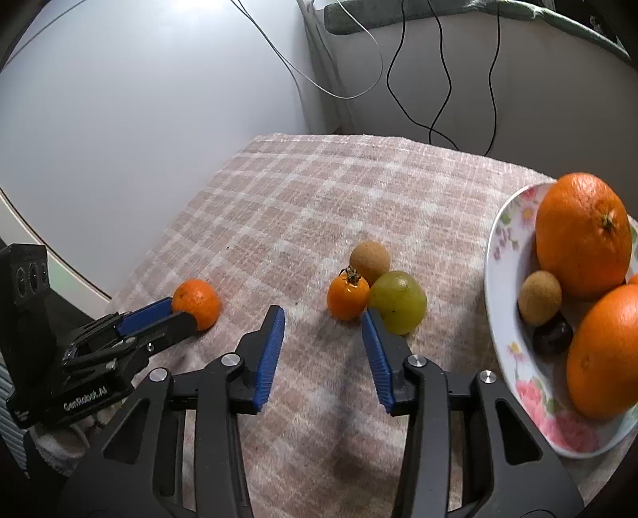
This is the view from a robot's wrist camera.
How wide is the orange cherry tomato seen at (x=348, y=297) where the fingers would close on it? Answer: 0.9 inches.
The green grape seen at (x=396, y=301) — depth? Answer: 4.6 inches.
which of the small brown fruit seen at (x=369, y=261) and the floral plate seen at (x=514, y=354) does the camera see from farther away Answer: The small brown fruit.
